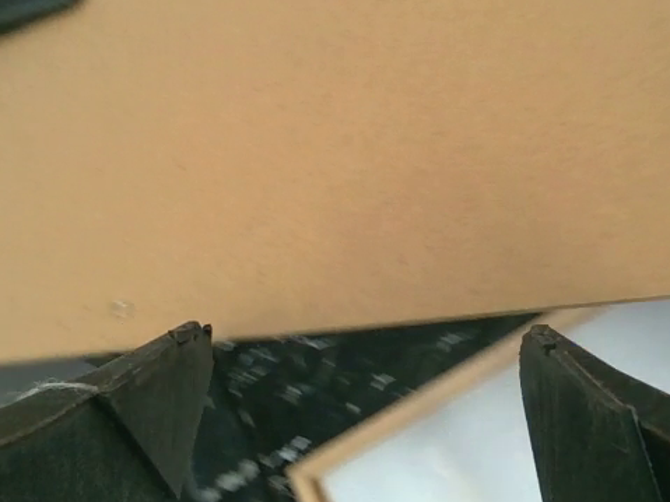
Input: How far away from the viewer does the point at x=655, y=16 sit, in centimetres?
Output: 19.2
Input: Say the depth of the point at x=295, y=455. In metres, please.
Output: 0.528
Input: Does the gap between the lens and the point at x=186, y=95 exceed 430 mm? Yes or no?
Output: no
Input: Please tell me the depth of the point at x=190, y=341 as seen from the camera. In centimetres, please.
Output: 13.6
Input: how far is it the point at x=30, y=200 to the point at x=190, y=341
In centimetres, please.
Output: 10.7
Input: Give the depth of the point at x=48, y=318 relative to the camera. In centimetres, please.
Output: 18.2
